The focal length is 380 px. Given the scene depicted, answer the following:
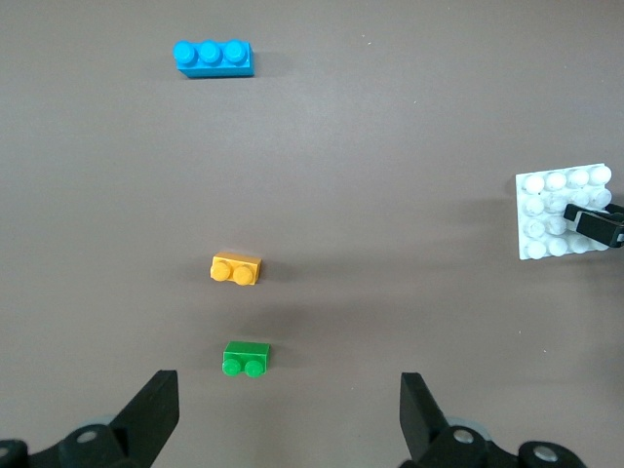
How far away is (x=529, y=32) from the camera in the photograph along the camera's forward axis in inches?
20.23

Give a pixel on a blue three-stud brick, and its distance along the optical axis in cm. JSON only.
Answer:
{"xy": [214, 57], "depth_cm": 47.2}

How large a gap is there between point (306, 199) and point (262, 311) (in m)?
0.18

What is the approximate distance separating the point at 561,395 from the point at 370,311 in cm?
34.3

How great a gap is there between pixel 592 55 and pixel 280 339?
60.4cm

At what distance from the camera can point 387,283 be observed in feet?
1.87

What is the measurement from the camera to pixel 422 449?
116mm

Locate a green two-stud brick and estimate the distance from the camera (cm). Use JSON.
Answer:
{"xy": [247, 358], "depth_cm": 54.6}

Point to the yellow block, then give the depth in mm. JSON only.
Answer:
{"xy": [236, 269], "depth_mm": 515}

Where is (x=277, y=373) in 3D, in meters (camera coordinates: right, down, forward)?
(-0.059, 0.214, 0.594)

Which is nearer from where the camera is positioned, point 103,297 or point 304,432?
point 103,297

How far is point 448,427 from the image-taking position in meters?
0.11

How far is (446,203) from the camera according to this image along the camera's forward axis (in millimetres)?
552

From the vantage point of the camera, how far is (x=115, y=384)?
23.49 inches

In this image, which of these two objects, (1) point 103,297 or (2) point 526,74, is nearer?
(2) point 526,74

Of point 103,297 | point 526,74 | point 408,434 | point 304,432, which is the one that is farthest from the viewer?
point 304,432

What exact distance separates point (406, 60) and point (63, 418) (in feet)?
2.50

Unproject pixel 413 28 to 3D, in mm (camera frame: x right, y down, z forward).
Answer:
(135, -286, 513)

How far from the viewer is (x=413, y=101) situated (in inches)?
20.81

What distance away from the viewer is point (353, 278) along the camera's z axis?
0.57 m
